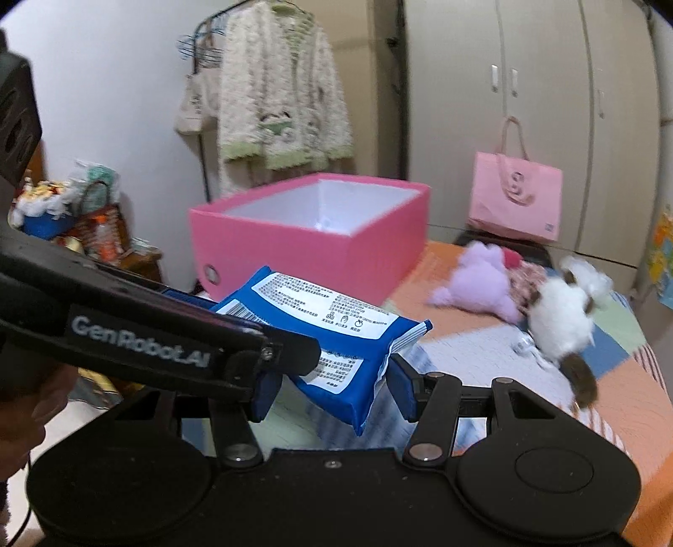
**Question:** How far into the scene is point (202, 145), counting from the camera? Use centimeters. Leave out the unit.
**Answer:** 134.4

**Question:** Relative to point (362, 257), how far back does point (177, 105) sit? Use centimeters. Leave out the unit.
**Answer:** 89.4

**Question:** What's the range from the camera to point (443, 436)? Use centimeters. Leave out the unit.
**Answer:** 6.1

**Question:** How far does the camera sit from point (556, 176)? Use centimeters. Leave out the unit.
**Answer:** 80.1

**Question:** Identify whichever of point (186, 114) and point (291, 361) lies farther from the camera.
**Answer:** point (186, 114)

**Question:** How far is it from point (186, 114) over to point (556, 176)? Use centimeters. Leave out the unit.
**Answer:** 153.6

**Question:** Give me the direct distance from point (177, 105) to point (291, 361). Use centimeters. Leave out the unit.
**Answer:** 156.3

